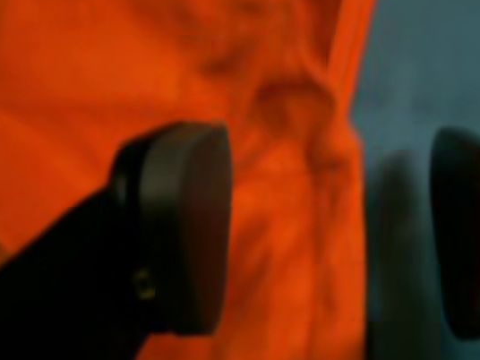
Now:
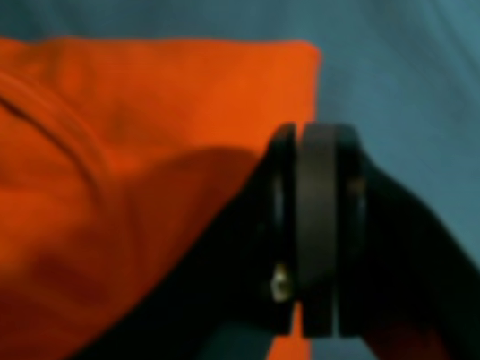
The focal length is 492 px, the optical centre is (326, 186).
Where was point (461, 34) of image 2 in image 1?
out of view
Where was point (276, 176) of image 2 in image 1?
on the gripper
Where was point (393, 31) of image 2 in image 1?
out of view
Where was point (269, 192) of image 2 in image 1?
on the gripper
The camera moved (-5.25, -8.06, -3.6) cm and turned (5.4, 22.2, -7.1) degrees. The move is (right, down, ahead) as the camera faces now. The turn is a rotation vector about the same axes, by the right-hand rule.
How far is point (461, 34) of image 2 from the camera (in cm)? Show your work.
In image 1: out of view, so can't triangulate
Depth ≈ 17.3 cm
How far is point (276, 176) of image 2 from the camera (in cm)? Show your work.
In image 1: it moves with the camera, so can't triangulate
Depth ≈ 9.3 cm
